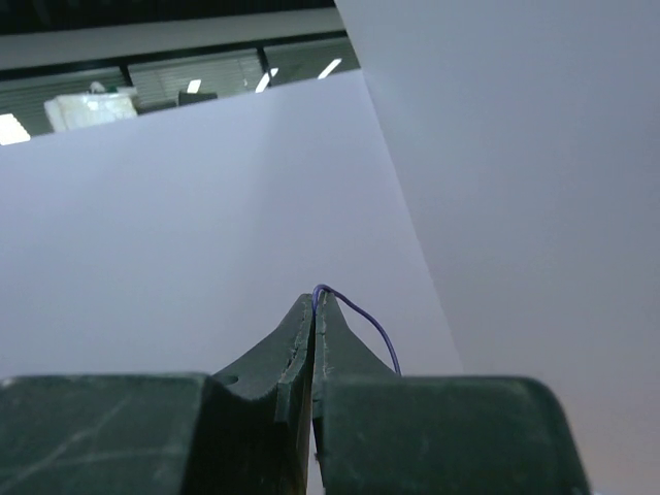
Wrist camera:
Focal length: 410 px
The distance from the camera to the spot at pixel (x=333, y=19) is 4258 millimetres.
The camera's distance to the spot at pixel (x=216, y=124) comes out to 750 millimetres.
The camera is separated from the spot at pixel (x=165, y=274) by 710 millimetres.
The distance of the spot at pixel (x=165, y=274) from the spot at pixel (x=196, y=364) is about 168 millimetres.
